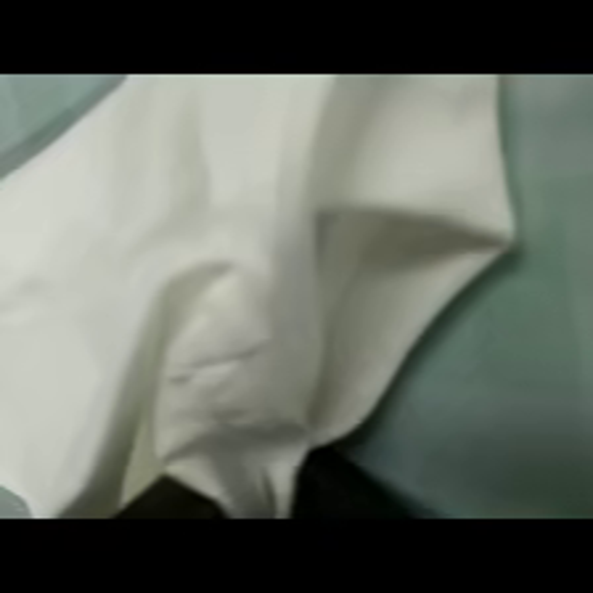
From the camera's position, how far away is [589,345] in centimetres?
10.5
